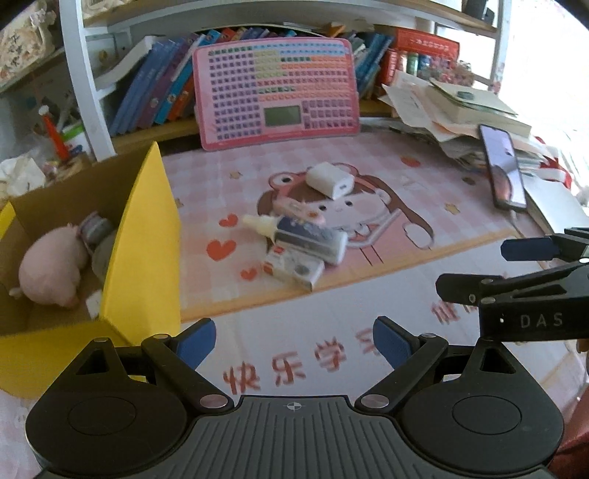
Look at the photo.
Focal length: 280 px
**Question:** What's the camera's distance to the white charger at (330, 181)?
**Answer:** The white charger at (330, 181) sits about 35.0 centimetres away.

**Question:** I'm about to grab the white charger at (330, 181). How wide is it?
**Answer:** Something like 6.4 centimetres.

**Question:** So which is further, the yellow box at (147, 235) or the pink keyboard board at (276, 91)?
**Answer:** The pink keyboard board, by depth.

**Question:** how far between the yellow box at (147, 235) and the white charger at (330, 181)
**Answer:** Approximately 23.8 centimetres.

